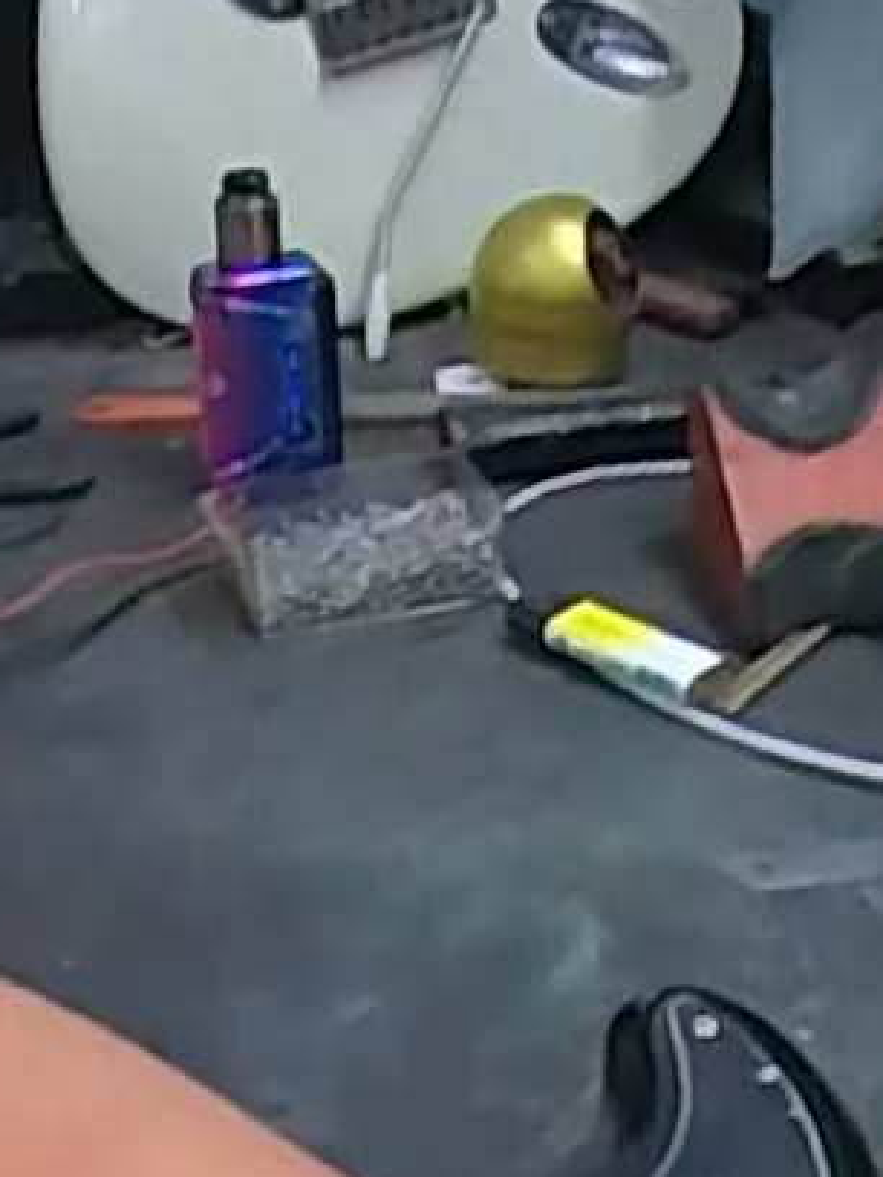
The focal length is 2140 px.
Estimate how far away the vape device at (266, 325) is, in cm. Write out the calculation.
Opposite edges: (252, 168), (276, 471)
True span ≈ 11.1 cm
Apparent span = √((276 - 252)² + (471 - 168)²) = 304 px
Depth = focal length × true span / apparent span = 2140 × 11.1 / 304 = 78.1 cm
